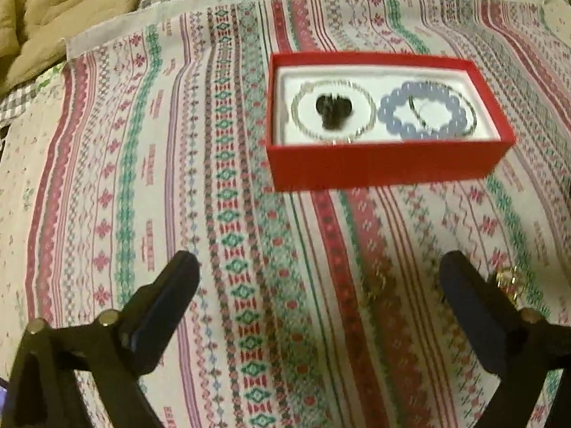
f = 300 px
Name the smaller of the two real objects: the red box at (381,163) or the black hair clip.
a. the black hair clip
b. the red box

a.

Seen from the wrist camera, is moving the patterned cloth at (149,161) toward the red box at (381,163) a move to the right or to the left?
a. left
b. right

b.

Could you check if the patterned cloth at (149,161) is to the left or right of the black hair clip in this image?
a. right
b. left

b.

